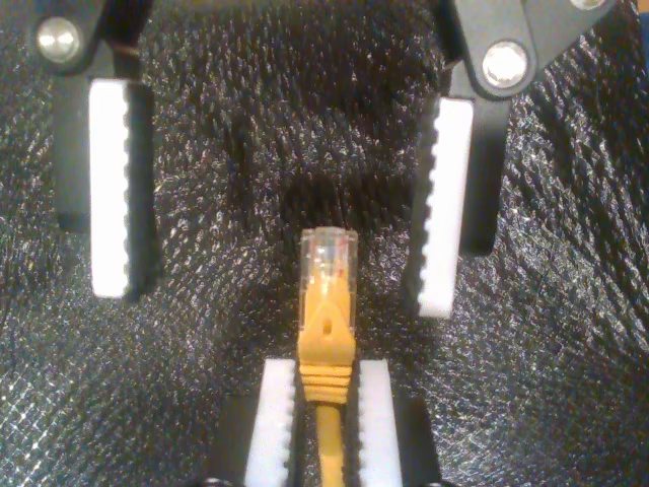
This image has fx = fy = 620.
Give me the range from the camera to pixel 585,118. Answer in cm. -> about 40.9 cm
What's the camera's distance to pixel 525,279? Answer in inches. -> about 15.6 in
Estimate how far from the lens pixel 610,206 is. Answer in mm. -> about 401 mm
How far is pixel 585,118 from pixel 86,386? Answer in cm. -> about 36.6 cm
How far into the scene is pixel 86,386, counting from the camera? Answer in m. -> about 0.394 m
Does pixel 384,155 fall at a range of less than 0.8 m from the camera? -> yes
